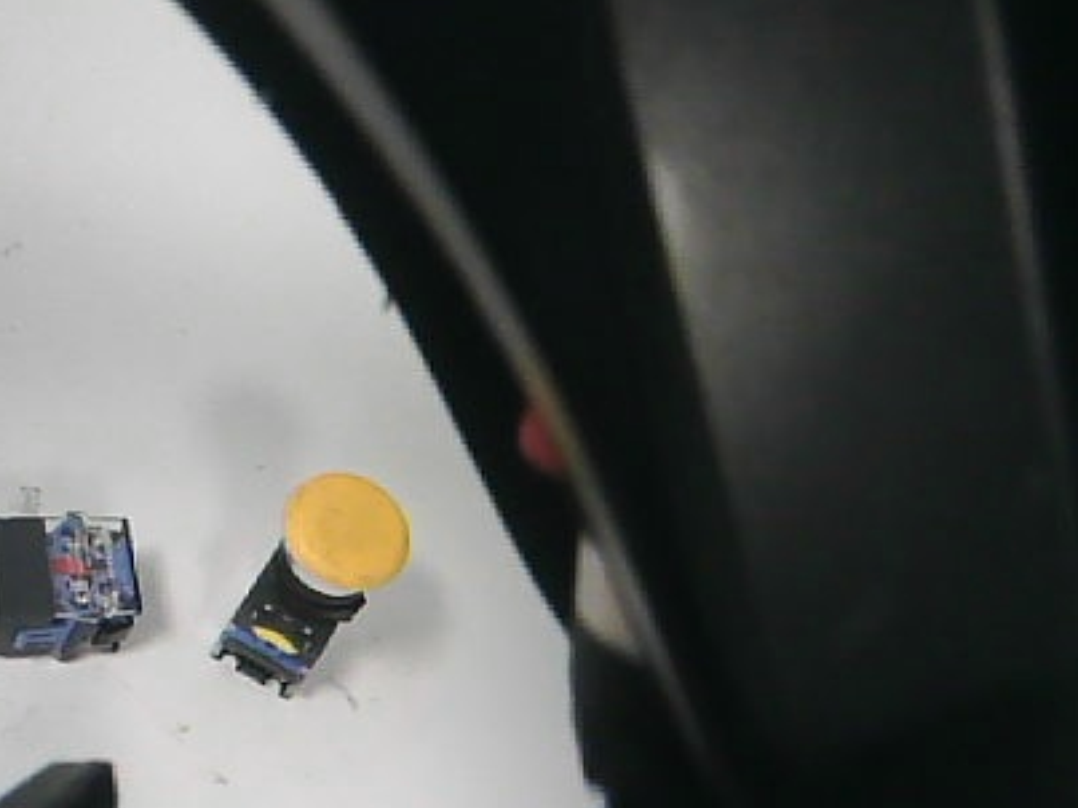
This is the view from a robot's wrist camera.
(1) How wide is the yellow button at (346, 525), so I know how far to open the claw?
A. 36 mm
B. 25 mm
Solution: A
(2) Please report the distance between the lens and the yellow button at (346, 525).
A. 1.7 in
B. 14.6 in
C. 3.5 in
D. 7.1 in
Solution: B
